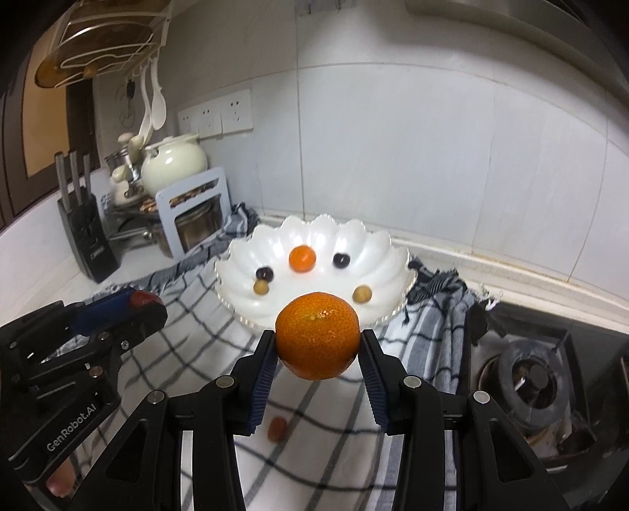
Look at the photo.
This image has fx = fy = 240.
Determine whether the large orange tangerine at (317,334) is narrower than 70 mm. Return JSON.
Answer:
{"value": true}
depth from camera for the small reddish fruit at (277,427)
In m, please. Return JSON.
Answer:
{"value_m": 0.197}
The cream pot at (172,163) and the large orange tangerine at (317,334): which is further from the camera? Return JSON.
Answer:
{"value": "cream pot"}
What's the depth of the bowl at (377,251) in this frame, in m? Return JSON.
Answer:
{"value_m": 0.400}
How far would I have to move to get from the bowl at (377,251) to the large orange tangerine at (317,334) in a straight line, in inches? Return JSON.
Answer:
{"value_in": 12.6}
